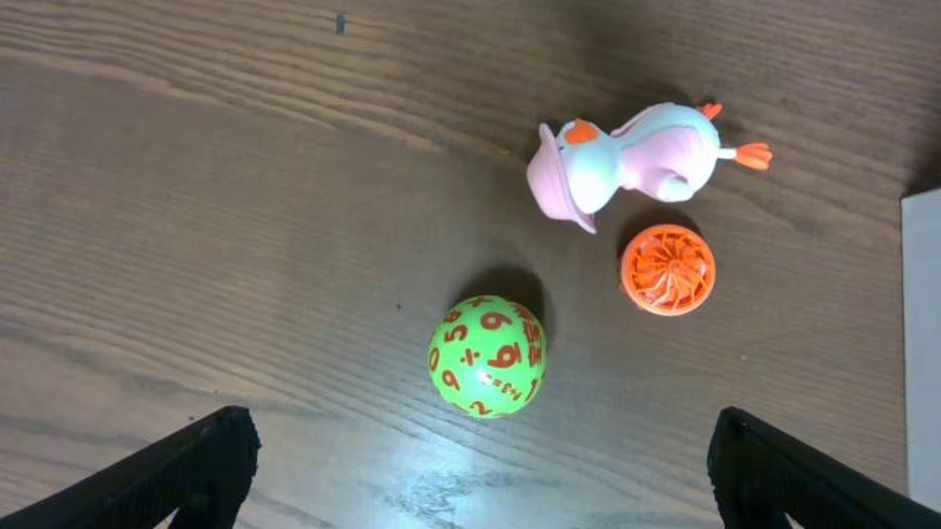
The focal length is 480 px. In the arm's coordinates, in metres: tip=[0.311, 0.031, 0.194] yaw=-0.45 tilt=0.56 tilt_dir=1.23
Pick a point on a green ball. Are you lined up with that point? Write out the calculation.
Green ball: at (488, 354)
Where the gripper would land: (490, 361)
Offset right in the picture ≈ 0.000 m
Offset up in the picture ≈ 0.003 m
Picture right, in the arm's axes = (cos(yaw), sin(yaw)) = (cos(-0.45), sin(-0.45)) = (0.900, -0.435)
Picture up, in the arm's axes = (-sin(yaw), cos(yaw)) = (0.435, 0.900)
Move = offset right × picture right + offset up × picture up = 0.000 × (0.900, -0.435) + 0.003 × (0.435, 0.900) = (0.001, 0.003) m
Goal = tip + move = (0.311, 0.031) + (0.001, 0.003) = (0.312, 0.034) m
Distance to move = √(0.001² + 0.003²) = 0.003 m
Lined up (within 0.02 m)? 0.003 < 0.02, so yes
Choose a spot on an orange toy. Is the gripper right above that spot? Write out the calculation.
Orange toy: at (668, 262)
Where the gripper would land: (490, 361)
Offset right in the picture ≈ 0.099 m
Offset up in the picture ≈ 0.052 m
Picture right, in the arm's axes = (cos(yaw), sin(yaw)) = (cos(-0.45), sin(-0.45)) = (0.900, -0.435)
Picture up, in the arm's axes = (-sin(yaw), cos(yaw)) = (0.435, 0.900)
Move = offset right × picture right + offset up × picture up = 0.099 × (0.900, -0.435) + 0.052 × (0.435, 0.900) = (0.112, 0.004) m
Goal = tip + move = (0.311, 0.031) + (0.112, 0.004) = (0.423, 0.035) m
Distance to move = √(0.112² + 0.004²) = 0.112 m
Lined up (within 0.02 m)? 0.112 ≥ 0.02, so no
